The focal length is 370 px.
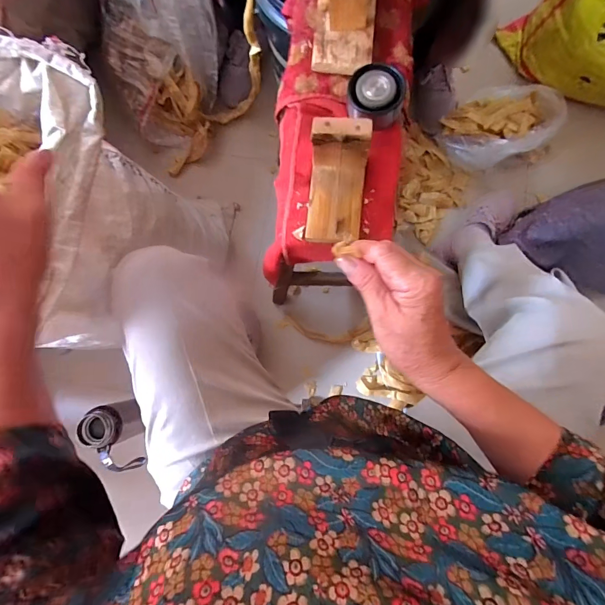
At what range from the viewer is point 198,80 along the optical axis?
835 millimetres

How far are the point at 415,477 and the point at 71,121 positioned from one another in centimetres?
47.2

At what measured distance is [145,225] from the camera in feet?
1.780

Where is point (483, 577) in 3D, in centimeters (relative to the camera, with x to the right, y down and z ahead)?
(9.7, 14.8, 19.9)

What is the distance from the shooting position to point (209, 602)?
18.5 centimetres

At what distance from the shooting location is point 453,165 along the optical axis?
87.8 centimetres

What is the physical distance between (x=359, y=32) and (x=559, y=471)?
1.651 ft

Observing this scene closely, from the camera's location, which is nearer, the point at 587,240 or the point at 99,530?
the point at 99,530

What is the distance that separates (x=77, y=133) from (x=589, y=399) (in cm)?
63.9

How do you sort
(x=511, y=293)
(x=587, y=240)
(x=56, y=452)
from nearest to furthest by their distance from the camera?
(x=56, y=452)
(x=511, y=293)
(x=587, y=240)

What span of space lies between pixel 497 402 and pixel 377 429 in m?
0.173

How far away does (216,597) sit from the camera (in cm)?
18.7

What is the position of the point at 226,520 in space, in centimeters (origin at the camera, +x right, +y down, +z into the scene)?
(-4.6, 13.1, 22.2)

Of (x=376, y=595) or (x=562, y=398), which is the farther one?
(x=562, y=398)

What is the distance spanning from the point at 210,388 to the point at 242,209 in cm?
57.6

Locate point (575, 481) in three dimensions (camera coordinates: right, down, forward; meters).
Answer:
(0.202, 0.133, 0.275)

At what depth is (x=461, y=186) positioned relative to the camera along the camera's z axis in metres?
0.875

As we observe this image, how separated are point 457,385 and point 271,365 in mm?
594

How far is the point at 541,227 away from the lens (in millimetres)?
738

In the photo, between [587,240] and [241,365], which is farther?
[587,240]

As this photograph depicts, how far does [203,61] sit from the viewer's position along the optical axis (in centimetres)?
81.8

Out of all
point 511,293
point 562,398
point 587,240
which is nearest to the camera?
point 562,398

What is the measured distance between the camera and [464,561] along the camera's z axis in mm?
209
